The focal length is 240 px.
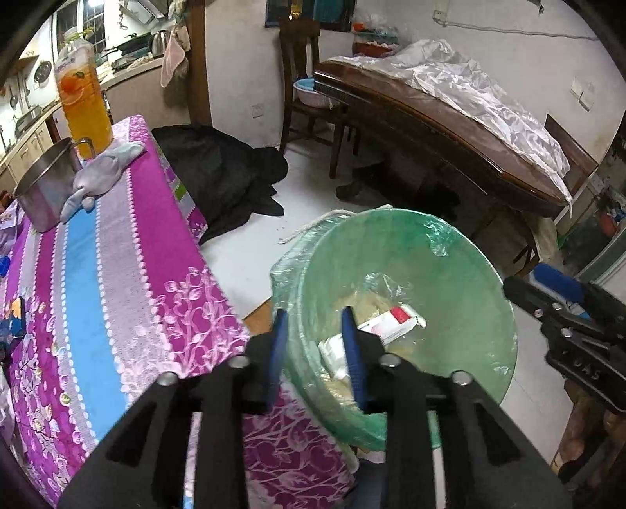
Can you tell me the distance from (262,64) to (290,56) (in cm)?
16.8

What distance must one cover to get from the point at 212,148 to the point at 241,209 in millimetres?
382

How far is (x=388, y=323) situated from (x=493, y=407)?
24.9cm

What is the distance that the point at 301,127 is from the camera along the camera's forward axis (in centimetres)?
154.1

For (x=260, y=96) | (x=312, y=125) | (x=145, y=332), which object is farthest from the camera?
(x=312, y=125)

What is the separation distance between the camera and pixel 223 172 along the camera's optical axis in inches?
42.66

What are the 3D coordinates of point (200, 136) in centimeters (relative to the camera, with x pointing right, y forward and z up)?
(-63.6, 108.8, 67.1)

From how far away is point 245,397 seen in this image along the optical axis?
0.211ft

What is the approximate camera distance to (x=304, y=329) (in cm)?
17.2

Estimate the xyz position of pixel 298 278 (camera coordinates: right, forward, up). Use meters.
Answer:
(-0.014, 0.200, -0.016)

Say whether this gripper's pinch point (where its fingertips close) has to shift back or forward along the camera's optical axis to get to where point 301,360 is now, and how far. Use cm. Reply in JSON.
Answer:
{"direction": "forward", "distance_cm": 2.9}

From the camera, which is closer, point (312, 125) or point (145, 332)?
point (145, 332)

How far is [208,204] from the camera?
1004 mm

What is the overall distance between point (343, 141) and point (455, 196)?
94.2cm

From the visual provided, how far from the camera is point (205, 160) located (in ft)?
3.427

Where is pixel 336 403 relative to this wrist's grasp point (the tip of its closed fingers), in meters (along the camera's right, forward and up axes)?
(0.014, 0.010, -0.062)

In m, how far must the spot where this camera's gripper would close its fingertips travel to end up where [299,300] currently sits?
0.054

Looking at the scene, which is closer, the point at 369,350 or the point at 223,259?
the point at 369,350

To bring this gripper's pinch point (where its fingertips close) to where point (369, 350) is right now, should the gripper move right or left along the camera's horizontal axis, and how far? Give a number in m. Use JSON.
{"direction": "right", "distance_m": 0.021}

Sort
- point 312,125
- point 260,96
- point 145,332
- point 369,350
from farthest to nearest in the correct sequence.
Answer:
point 312,125 → point 260,96 → point 145,332 → point 369,350

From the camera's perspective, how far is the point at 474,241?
121.3 cm

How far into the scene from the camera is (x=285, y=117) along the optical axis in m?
1.272

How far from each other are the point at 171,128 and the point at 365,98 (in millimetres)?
1196

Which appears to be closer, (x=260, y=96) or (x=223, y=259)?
(x=223, y=259)

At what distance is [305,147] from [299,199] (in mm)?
548

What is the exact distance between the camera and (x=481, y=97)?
0.532 m

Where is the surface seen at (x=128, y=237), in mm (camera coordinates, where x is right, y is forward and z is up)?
(-200, 198, 23)
